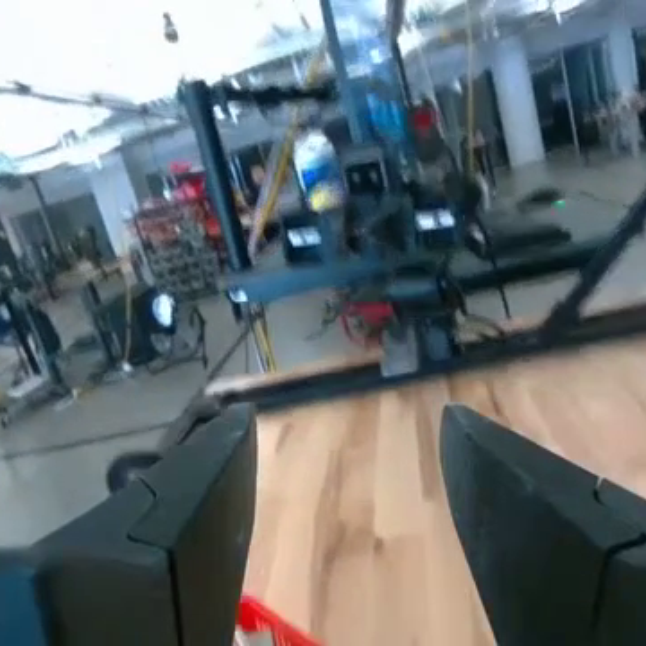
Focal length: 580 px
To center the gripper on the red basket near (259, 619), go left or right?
Pretty sure it's left.
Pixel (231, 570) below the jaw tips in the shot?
Yes.
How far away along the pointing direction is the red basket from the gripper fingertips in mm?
That'd be 179 millimeters.
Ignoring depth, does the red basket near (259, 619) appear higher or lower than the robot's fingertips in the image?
The red basket near (259, 619) is lower in the image.
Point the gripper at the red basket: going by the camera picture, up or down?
Looks like down.
